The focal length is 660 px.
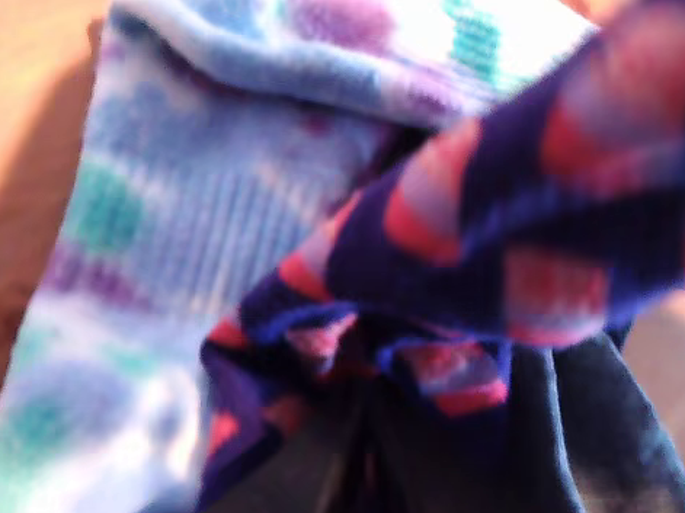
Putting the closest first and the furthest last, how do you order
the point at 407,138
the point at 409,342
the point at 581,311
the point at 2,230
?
the point at 581,311, the point at 409,342, the point at 2,230, the point at 407,138

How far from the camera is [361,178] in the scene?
0.497ft

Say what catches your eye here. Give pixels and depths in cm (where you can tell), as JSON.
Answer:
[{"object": "pastel sock", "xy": [191, 230], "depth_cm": 13.9}, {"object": "navy-purple sock", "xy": [553, 186]}, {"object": "dark grey sock", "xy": [597, 448], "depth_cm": 15.4}]

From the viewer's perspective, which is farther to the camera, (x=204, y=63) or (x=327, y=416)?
(x=204, y=63)

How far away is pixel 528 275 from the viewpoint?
3.19 inches

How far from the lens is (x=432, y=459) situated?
9.5 centimetres

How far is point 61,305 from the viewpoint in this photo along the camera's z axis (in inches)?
4.95

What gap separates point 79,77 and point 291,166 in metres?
0.054

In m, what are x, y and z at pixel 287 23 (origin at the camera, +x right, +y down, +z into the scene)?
(-0.013, -0.054, 0.153)

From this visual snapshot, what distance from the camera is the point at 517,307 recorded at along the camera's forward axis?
0.277 feet

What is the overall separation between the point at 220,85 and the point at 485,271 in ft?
0.286

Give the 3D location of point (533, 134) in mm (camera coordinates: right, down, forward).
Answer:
(21, -14, 74)

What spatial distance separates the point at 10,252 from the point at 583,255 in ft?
0.371

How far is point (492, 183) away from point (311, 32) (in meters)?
0.091

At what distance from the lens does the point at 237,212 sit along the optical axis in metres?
0.143

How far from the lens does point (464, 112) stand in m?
0.161

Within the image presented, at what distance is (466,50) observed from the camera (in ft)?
0.580

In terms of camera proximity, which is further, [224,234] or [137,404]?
[224,234]
